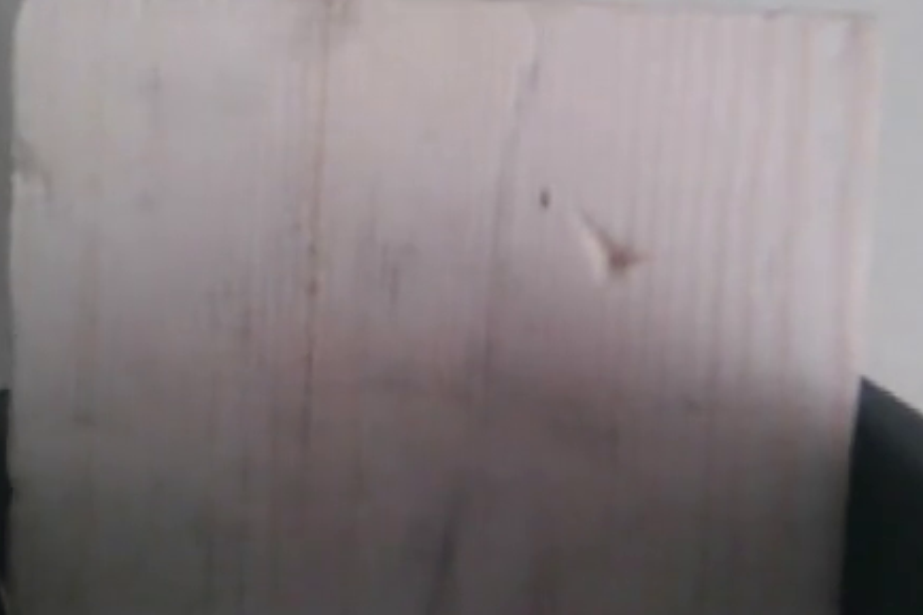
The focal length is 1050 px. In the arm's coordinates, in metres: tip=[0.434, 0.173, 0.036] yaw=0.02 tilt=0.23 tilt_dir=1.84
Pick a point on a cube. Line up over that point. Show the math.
Cube: pixel (439, 350)
Spot straight below the gripper: (417, 452)
Gap right in the picture ≈ 0.001 m
Gap up in the picture ≈ 0.020 m
Picture right, in the arm's axes = (cos(yaw), sin(yaw)) = (cos(0.02), sin(0.02)) = (1.000, 0.020)
Picture up, in the arm's axes = (-sin(yaw), cos(yaw)) = (-0.020, 1.000)
Move = gap right · picture right + gap up · picture up = 0.001 · (1.000, 0.020) + 0.020 · (-0.020, 1.000) = (0.001, 0.020) m
Goal = tip + move = (0.434, 0.173) + (0.001, 0.020) = (0.435, 0.193) m
Length of the move = √(0.001² + 0.020²) = 0.02002 m
Lined up to begin with (within 0.02 m)? 0.02002 ≥ 0.02, so no
